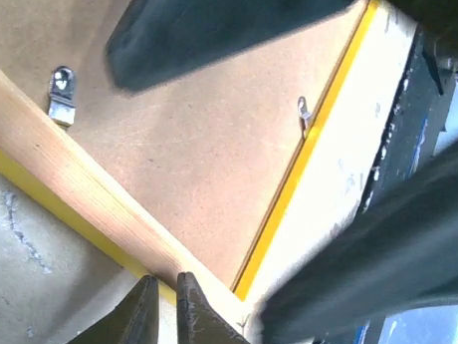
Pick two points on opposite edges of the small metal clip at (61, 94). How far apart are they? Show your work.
True size ≈ 1.7 cm
Opposite edges: (61, 66), (61, 126)
Apparent size = 126 - 66 = 60 px
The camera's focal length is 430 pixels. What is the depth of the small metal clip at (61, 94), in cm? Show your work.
Distance = focal length × true size / apparent size = 430 × 1.7 / 60 = 12.2 cm
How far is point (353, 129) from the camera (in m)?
0.297
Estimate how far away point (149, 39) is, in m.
0.101
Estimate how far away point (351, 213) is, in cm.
31.9
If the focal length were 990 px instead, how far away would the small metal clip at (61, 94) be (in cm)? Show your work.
Distance = focal length × true size / apparent size = 990 × 1.7 / 60 = 28.1 cm
